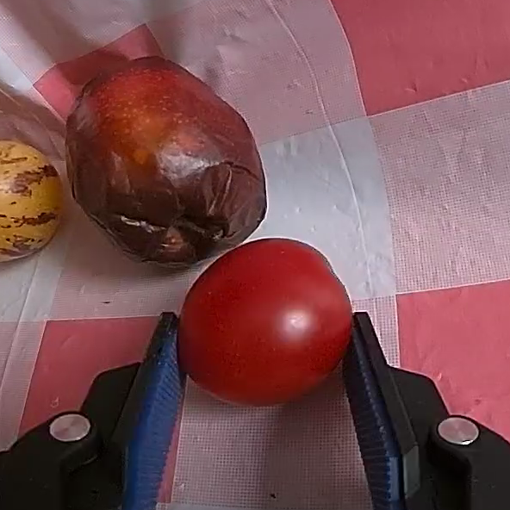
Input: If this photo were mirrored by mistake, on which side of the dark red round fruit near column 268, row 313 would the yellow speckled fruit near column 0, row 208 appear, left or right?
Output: right
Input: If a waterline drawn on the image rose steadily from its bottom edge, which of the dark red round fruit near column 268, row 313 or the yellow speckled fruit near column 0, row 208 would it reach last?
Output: the yellow speckled fruit
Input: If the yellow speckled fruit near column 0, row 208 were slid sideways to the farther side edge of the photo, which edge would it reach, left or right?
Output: right
